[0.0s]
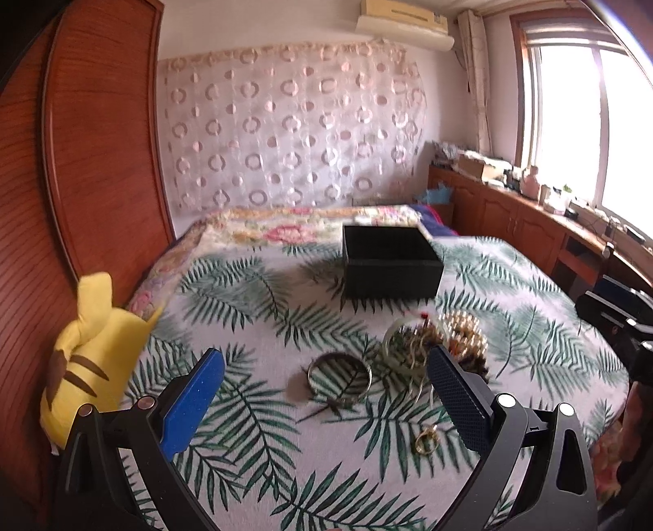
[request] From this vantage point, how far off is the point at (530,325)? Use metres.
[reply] ~0.27m
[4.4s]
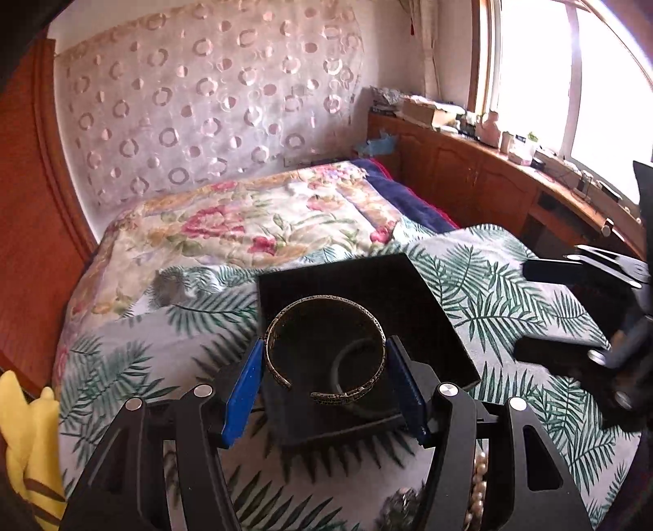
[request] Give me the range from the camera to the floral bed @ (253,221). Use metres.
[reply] ~0.90m
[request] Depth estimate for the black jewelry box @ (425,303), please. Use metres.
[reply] ~0.19m
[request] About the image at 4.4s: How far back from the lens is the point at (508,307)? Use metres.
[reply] ~0.24m
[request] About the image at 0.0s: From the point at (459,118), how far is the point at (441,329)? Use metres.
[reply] ~2.58m
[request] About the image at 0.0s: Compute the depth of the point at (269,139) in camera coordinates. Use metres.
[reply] ~1.82m
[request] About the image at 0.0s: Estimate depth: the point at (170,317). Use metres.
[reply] ~0.30m
